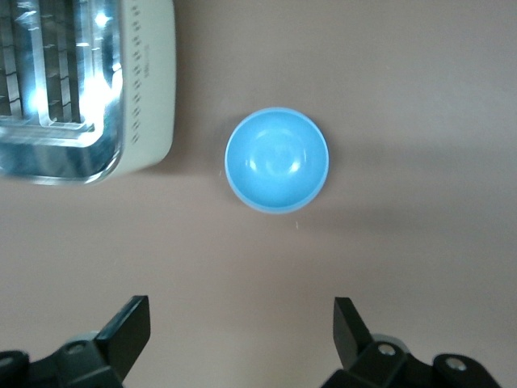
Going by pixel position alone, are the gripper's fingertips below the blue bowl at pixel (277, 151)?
yes
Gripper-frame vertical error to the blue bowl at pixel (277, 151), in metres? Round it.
0.10 metres up
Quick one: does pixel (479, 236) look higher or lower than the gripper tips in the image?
higher
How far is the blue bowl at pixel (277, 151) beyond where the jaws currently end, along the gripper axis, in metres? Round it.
0.28 metres
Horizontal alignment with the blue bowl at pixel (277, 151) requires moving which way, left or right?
right
